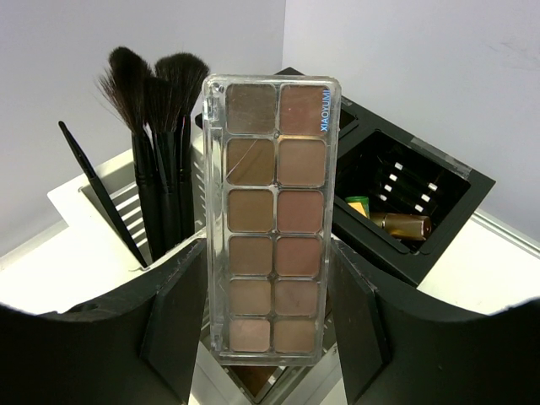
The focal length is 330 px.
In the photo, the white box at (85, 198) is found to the left of the gripper.
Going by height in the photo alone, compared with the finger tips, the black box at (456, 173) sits higher.
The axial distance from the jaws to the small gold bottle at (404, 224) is 73 mm.
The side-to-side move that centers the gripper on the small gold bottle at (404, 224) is 106 mm to the right.
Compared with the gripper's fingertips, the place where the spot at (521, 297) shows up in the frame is lower.
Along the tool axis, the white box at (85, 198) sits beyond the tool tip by 48 mm.
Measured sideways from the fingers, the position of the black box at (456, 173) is 126 mm to the right.
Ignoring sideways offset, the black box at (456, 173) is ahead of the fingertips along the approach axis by 78 mm.
